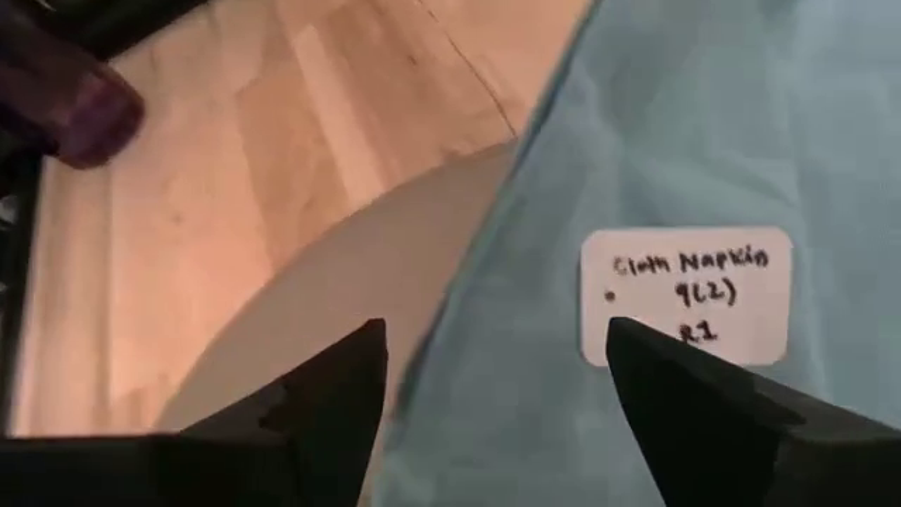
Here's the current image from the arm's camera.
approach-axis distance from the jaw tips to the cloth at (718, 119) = 7.8cm
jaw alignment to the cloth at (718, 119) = 8.6cm to the right, 4.5cm up
